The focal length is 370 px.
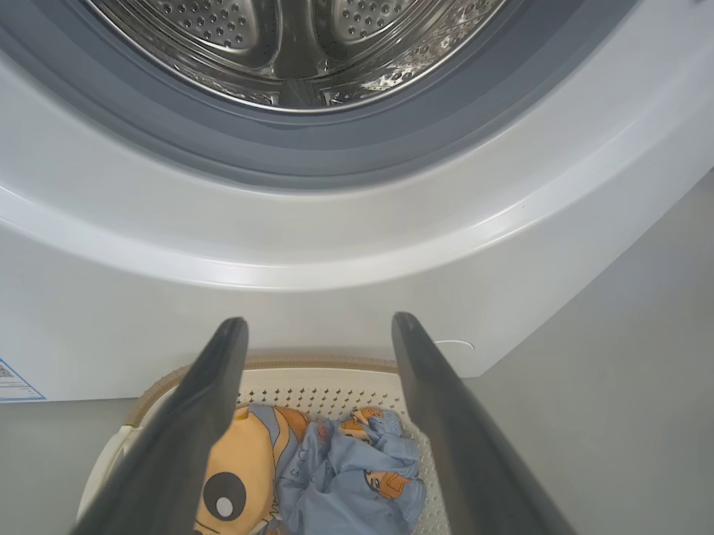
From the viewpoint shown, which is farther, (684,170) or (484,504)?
(684,170)

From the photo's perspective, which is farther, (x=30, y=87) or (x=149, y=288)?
(x=149, y=288)

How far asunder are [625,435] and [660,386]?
5.46 inches

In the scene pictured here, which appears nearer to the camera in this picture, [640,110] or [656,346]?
[640,110]

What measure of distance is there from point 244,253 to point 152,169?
0.09m

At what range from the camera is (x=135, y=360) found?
312 mm

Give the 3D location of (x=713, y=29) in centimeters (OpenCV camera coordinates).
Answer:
(18.4, -12.3, 18.8)

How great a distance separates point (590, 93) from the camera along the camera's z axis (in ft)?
0.69

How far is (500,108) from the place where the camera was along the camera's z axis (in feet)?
0.67

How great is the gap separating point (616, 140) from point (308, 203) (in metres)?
0.20

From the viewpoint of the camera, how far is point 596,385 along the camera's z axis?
0.57 metres

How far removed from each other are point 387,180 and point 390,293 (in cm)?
10.5

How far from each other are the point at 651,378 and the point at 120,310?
29.07 inches

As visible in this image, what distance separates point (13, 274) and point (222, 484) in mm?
224

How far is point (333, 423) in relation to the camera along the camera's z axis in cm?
38.5

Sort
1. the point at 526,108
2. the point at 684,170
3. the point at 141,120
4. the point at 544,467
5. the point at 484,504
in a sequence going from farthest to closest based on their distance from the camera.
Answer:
the point at 544,467
the point at 684,170
the point at 526,108
the point at 141,120
the point at 484,504

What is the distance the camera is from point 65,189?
0.604 ft

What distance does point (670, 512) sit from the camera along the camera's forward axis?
473mm

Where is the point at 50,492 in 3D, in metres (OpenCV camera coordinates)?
(-0.288, 0.214, 0.323)

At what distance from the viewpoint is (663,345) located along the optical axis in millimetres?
665

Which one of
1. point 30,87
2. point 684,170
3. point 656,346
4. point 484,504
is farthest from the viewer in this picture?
point 656,346

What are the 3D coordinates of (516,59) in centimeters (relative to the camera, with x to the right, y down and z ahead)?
(8.6, -11.3, 20.1)

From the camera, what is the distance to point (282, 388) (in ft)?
1.14
